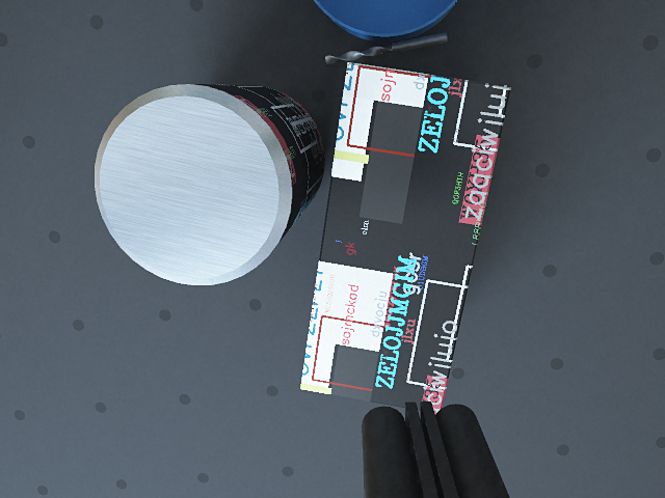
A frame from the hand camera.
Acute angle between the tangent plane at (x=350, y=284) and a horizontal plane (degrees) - 0 degrees
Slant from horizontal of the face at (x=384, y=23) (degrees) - 0 degrees
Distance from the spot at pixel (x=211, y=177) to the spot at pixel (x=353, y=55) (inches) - 4.9 in
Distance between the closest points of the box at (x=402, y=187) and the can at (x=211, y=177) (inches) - 0.4 in
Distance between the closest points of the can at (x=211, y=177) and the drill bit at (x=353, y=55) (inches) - 0.9 in
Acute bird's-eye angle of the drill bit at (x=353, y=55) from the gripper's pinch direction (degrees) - 8 degrees
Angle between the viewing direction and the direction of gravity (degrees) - 16 degrees
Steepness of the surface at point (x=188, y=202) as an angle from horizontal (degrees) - 0 degrees
